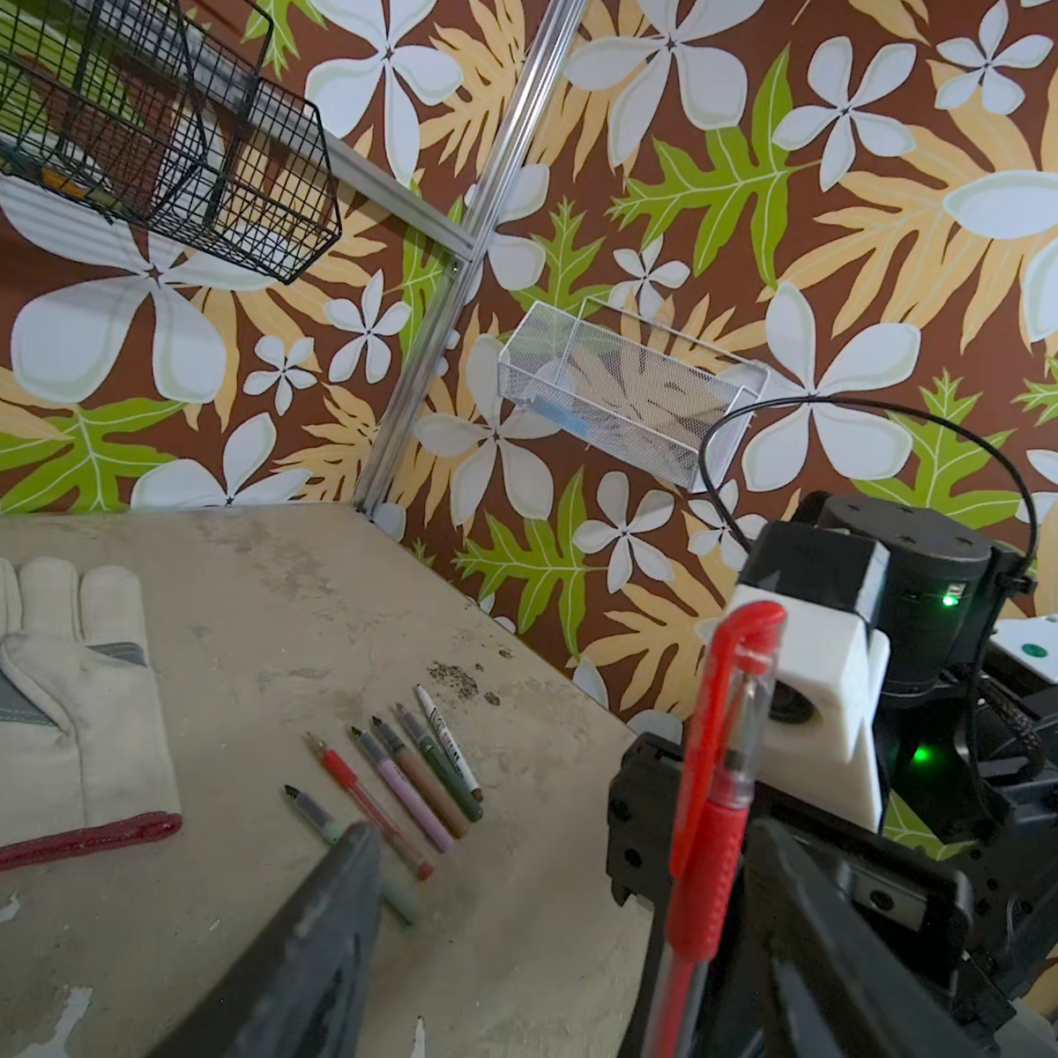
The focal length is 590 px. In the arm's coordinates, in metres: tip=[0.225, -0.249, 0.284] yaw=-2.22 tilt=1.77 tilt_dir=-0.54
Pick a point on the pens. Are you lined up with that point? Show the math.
Pens: pixel (402, 791)
Spot straight below the gripper: below the image
Offset right in the image ≈ -0.008 m
Offset up in the image ≈ 0.310 m
Image right, in the arm's axes = (cos(yaw), sin(yaw)) = (cos(-2.22), sin(-2.22)) = (-0.605, -0.797)
Image up, in the arm's axes = (-sin(yaw), cos(yaw)) = (0.797, -0.605)
Move = offset right · image right + offset up · image up = -0.008 · (-0.605, -0.797) + 0.310 · (0.797, -0.605) = (0.252, -0.181) m
Goal = tip + move = (0.225, -0.249) + (0.252, -0.181) = (0.477, -0.430) m
Length of the move = √(0.252² + (-0.181)²) = 0.310 m
Lined up (within 0.02 m)? 0.310 ≥ 0.02, so no
